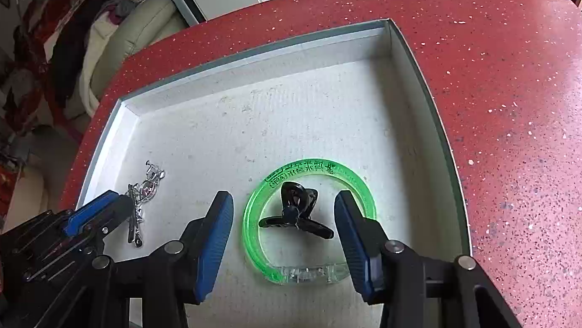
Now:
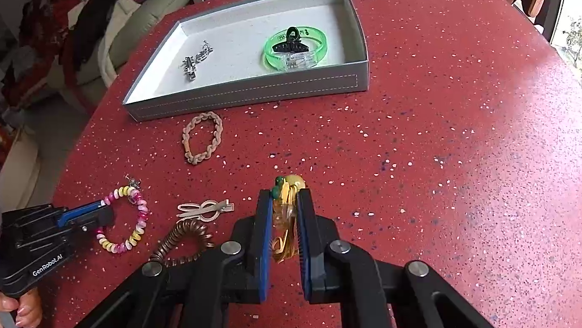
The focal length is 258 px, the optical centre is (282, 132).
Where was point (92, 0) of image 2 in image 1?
[66, 28]
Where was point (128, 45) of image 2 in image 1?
[109, 77]
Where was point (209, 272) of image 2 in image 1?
on the gripper
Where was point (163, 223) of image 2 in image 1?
out of view
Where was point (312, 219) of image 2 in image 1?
on the gripper
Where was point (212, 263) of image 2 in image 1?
on the gripper
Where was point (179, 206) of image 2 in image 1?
out of view
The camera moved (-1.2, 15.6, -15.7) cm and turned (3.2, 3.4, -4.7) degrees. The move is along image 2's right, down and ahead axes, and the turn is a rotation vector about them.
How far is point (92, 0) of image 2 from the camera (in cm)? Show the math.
In image 1: (66, 28)
Lens distortion: too large to triangulate
Depth by eye ~ 87.3 cm
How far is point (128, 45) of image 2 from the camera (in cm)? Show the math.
In image 1: (109, 77)
Lens distortion: too large to triangulate
Depth by eye ~ 91.1 cm
